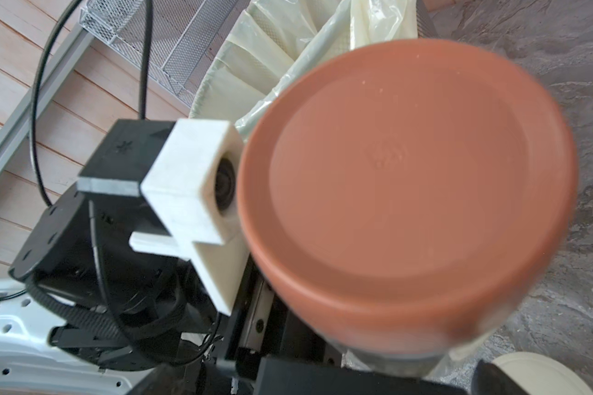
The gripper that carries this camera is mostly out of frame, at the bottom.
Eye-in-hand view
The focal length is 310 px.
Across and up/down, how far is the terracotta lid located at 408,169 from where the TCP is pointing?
15 mm right and 67 mm up, then it's aligned.
